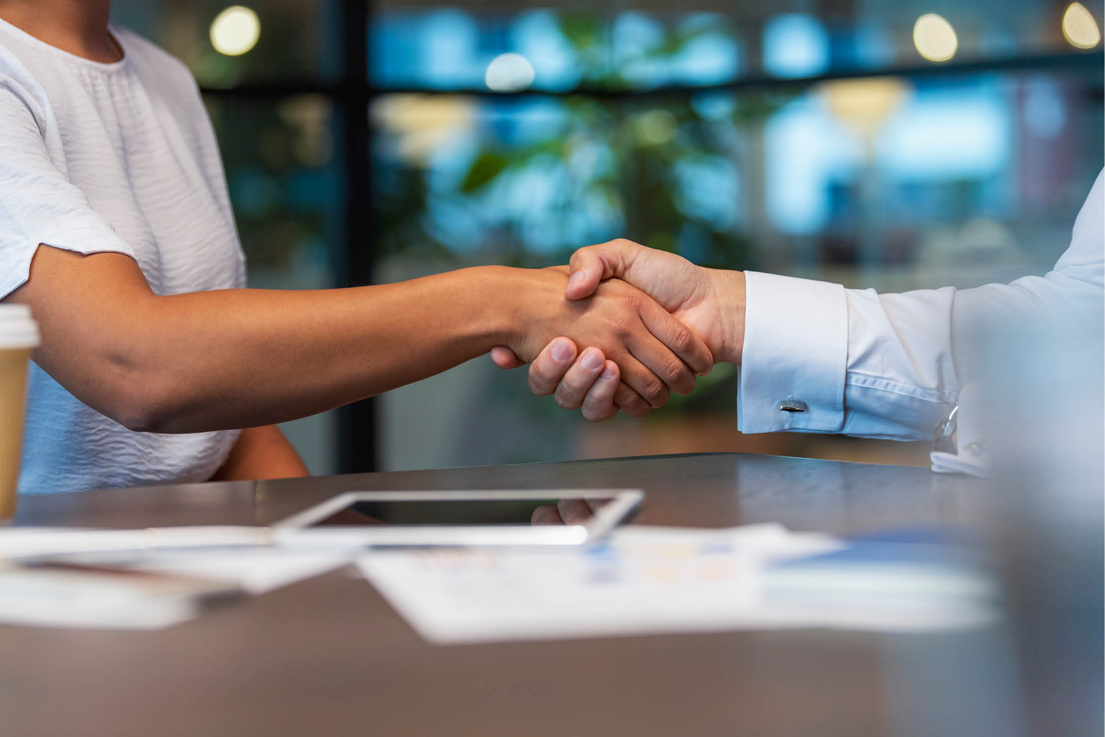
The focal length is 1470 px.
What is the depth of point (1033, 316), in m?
1.15
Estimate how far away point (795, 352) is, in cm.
120.0
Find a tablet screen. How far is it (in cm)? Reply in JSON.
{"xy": [450, 510], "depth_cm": 85.5}
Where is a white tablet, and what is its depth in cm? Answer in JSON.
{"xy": [456, 518], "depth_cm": 82.8}
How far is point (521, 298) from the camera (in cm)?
122.3
